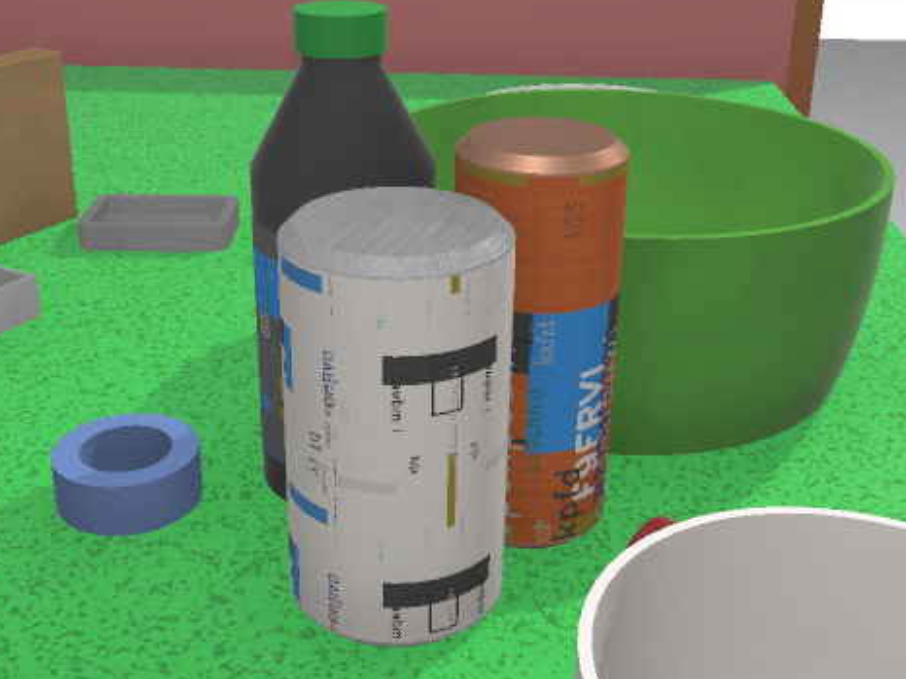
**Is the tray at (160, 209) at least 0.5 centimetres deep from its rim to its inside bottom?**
yes

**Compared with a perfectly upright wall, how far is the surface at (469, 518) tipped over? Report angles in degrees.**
0

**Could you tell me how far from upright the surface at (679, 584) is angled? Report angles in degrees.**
1

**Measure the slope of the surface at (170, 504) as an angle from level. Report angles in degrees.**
90

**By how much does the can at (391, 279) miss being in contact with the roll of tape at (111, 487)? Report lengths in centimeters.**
5.0

